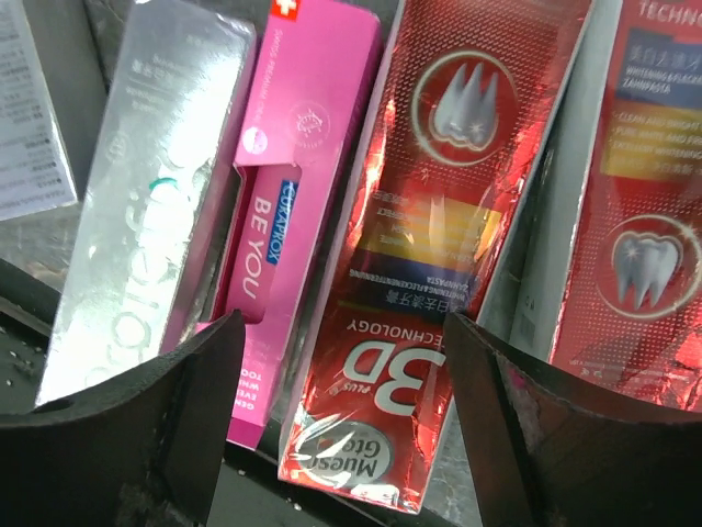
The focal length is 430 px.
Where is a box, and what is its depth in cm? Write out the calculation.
Pixel: (159, 187)
Edge pixels: (86, 196), (215, 227)
Size in the image = sqrt((215 - 86)^2 + (227 - 196)^2) = 133 px
Physical size ≈ 4.8 cm
Distance = focal length * physical size / size in the image = 430 * 4.8 / 133 = 15.5 cm
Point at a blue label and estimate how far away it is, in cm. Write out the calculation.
Pixel: (289, 187)
Edge pixels: (271, 263), (290, 181)
Size in the image = sqrt((290 - 271)^2 + (263 - 181)^2) = 84 px
Physical size ≈ 3.2 cm
Distance = focal length * physical size / size in the image = 430 * 3.2 / 84 = 16.4 cm
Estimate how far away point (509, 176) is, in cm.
13.8
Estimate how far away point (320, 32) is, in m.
0.145
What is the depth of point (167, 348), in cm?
16.9
